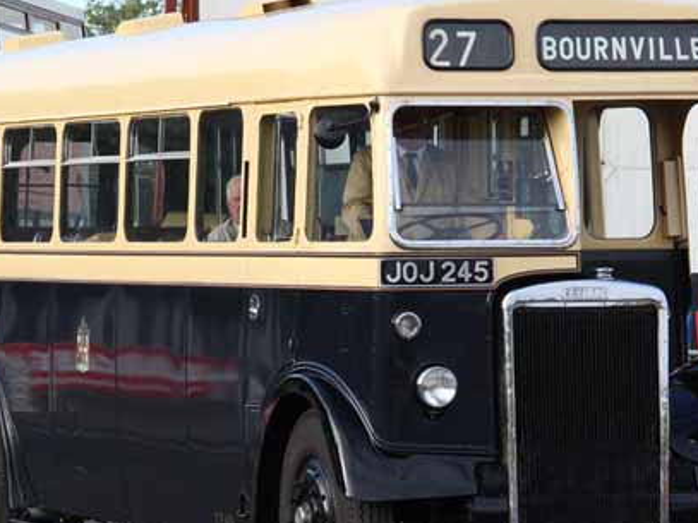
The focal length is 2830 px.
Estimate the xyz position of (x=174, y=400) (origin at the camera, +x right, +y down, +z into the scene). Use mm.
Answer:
(-879, 698, 14230)

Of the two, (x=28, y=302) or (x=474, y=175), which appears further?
(x=28, y=302)

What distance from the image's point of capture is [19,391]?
1620 cm

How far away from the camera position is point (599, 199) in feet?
42.2

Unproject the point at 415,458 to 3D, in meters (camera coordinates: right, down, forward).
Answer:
(0.29, 0.85, 12.25)

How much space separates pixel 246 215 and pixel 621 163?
1.82m

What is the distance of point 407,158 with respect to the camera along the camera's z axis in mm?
12522

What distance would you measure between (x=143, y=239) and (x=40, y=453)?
1.87 metres

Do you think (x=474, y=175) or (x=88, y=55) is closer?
(x=474, y=175)

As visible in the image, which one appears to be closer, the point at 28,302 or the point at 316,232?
the point at 316,232

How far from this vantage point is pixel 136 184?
14.7 meters

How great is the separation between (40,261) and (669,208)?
4.17 m

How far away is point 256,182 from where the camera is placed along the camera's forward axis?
13422mm

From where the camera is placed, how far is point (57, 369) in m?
15.7

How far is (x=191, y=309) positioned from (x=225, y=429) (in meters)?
0.74

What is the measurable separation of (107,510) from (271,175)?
2620 millimetres

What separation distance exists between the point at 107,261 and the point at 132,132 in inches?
28.1

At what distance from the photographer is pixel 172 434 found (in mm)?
14252

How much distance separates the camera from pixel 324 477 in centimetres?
1254

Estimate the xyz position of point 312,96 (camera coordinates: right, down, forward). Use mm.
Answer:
(-165, -752, 12950)

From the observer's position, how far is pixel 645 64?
12.9 meters
